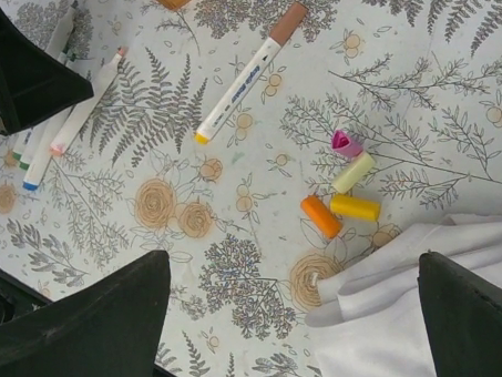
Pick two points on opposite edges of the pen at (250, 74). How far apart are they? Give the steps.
True size ≈ 12.3 cm
Endpoints: (199, 142), (302, 5)
Size in the image = √((302 − 199)² + (142 − 5)²) = 171 px
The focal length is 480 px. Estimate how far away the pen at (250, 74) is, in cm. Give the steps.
Distance from the camera = focal length × true size ÷ size in the image = 480 × 12.3 ÷ 171 = 34.5 cm
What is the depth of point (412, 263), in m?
0.281
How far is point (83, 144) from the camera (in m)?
0.411
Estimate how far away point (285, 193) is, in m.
0.336
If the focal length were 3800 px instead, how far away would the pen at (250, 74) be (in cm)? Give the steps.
Distance from the camera = focal length × true size ÷ size in the image = 3800 × 12.3 ÷ 171 = 273.3 cm
